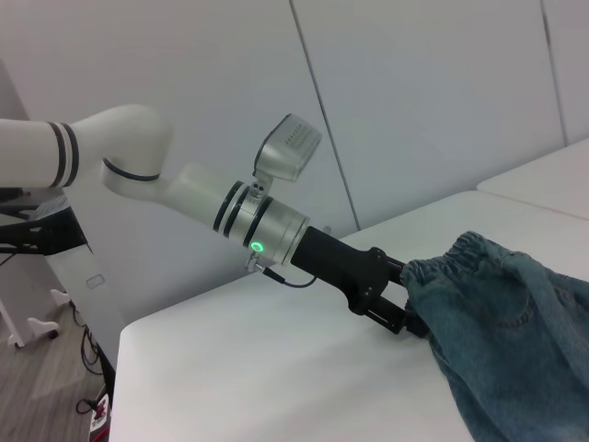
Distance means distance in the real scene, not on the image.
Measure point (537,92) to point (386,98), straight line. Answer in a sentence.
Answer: It comes to 26.0 cm.
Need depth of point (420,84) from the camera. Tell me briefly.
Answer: Roughly 85.5 cm from the viewpoint.
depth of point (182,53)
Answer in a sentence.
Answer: I'd say 75.9 cm.
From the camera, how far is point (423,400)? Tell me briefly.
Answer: About 45.9 cm.
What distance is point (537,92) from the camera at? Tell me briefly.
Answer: Close to 91.0 cm.
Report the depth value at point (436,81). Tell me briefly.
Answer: Somewhere near 86.0 cm.
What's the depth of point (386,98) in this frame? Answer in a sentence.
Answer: I'd estimate 84.8 cm.
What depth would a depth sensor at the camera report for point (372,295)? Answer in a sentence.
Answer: The camera is 53.5 cm from point (372,295).
